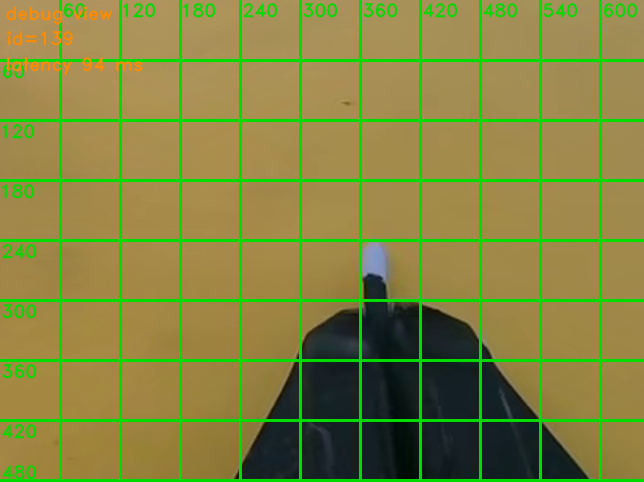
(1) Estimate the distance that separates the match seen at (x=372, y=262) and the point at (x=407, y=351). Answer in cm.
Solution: 3.2 cm
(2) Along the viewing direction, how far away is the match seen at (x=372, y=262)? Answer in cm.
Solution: 11.1 cm
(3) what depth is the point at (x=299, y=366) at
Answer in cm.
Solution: 7.8 cm
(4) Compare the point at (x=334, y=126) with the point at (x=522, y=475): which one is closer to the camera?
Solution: the point at (x=522, y=475)
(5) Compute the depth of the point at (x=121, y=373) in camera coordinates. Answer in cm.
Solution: 9.7 cm
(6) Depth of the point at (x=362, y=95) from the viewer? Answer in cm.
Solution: 14.4 cm
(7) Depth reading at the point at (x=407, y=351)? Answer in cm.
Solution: 8.0 cm
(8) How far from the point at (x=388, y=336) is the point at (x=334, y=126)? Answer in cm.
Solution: 6.0 cm
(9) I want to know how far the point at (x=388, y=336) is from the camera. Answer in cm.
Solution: 8.6 cm
